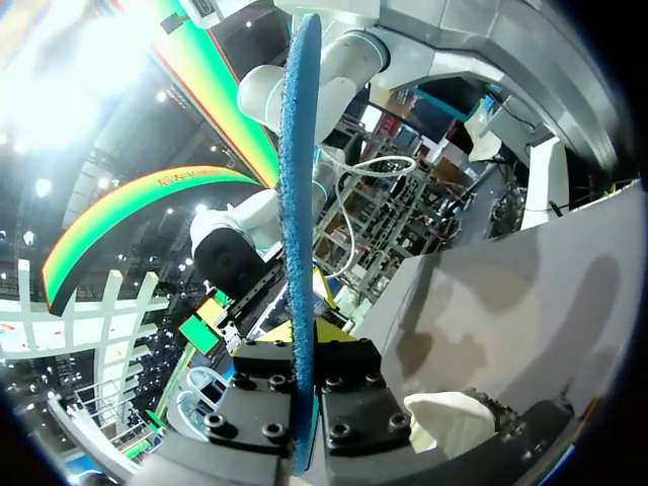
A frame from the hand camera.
A string stretched from the point at (194, 384) to the point at (150, 311) would measure 280 centimetres.
Looking through the camera, the point at (193, 392) is about 388 centimetres away.
In camera coordinates, the point at (176, 84) has a depth of 268 centimetres.
Of the point at (437, 346) and the point at (194, 384), the one with the larger depth is the point at (194, 384).
Of the pair the point at (150, 311) and the point at (254, 345), the one farther out is the point at (150, 311).
From the viewpoint of this photo, the point at (423, 151) is 478 centimetres away.
The segment joining the point at (193, 392) and the point at (176, 84) has a length of 717 centimetres.
